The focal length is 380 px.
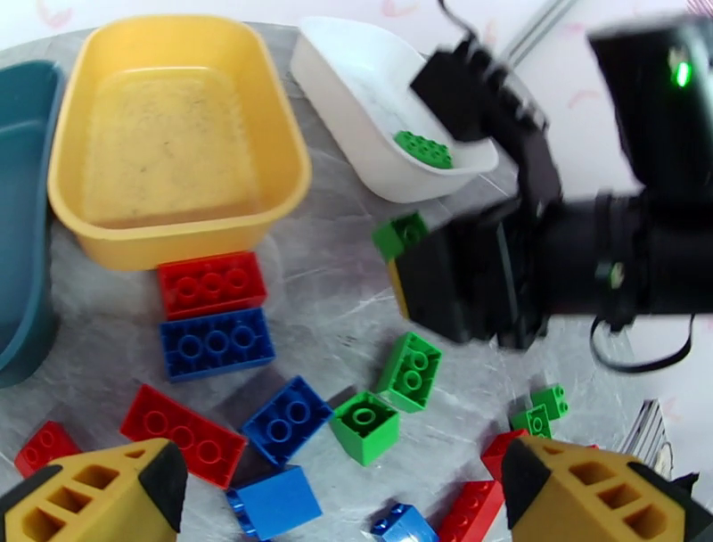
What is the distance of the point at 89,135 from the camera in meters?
0.23

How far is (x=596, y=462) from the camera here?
6.6cm

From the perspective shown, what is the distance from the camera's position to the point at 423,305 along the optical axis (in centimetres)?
18.7

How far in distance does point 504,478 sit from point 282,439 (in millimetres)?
136

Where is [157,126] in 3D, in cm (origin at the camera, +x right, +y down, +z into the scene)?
(-15.8, -12.8, 26.2)

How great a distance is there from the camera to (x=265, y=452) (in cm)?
18.3

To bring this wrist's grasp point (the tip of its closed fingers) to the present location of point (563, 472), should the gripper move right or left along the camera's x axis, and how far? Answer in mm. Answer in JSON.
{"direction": "right", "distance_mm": 47}

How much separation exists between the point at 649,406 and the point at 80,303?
0.77 metres

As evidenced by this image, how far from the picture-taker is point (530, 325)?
5.86 inches

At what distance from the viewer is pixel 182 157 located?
0.26 meters

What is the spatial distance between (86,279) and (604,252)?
11.12 inches

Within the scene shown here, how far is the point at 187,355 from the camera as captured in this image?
19.6 cm

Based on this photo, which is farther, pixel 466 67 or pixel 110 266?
pixel 110 266

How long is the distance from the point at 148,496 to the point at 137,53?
357 mm

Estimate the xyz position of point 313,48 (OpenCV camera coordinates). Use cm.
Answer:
(-3.2, -22.3, 30.9)

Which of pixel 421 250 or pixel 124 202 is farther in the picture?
pixel 124 202

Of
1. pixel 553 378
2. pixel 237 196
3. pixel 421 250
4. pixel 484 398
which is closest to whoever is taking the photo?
pixel 421 250

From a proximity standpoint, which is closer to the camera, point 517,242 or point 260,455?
point 517,242

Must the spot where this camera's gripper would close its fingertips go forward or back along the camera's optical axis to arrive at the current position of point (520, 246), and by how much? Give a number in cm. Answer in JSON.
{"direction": "forward", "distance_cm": 5.4}

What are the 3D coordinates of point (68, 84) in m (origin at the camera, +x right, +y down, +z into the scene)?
(-0.203, -0.143, 0.181)

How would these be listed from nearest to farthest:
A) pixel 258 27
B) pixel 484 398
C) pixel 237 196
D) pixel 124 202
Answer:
pixel 124 202, pixel 237 196, pixel 484 398, pixel 258 27

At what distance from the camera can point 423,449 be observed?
249 mm

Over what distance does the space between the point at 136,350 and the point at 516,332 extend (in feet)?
0.67

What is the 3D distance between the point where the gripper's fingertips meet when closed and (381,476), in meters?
0.16

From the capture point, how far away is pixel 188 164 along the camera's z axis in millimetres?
261

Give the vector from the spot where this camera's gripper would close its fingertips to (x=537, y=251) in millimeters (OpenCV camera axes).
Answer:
(82, -60, 58)

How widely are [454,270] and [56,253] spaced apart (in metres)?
0.25
